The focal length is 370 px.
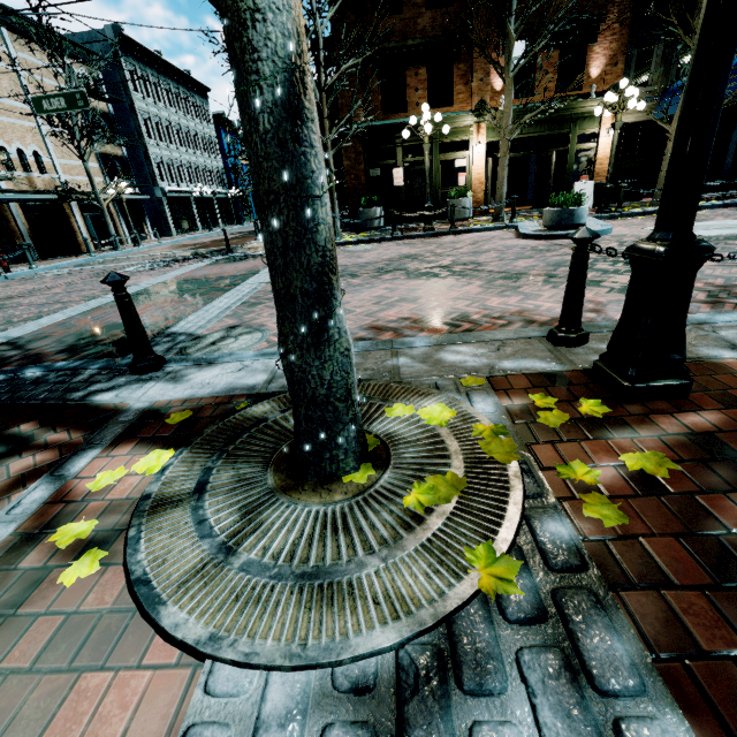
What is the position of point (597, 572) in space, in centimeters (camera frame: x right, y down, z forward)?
(78, 69, 125)

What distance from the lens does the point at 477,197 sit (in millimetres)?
15789

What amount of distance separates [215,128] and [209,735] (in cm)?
5098

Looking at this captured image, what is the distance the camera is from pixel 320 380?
1.68 metres

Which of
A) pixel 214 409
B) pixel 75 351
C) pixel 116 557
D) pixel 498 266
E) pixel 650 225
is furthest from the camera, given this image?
pixel 650 225

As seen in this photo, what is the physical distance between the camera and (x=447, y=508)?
155 cm

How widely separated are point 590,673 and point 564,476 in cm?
79

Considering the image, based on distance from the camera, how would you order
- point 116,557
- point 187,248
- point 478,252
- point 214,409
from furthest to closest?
point 187,248 > point 478,252 > point 214,409 > point 116,557

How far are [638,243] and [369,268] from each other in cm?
627

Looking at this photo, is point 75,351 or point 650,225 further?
point 650,225

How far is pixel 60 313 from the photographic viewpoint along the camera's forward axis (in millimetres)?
6789

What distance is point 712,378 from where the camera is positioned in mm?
2365

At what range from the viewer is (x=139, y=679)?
1.12 m

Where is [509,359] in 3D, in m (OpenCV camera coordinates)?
(1.08, -0.07, 2.83)

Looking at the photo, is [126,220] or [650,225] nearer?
[650,225]

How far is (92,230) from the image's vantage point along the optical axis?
23.9m

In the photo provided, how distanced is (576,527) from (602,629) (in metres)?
0.40

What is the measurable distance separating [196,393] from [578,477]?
2.58m

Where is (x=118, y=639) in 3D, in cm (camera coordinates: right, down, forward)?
(-85, 92, 124)

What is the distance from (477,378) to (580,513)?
1.22 metres

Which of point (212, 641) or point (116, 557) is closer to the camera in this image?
point (212, 641)

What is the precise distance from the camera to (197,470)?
1954mm

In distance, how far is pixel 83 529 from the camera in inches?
65.4
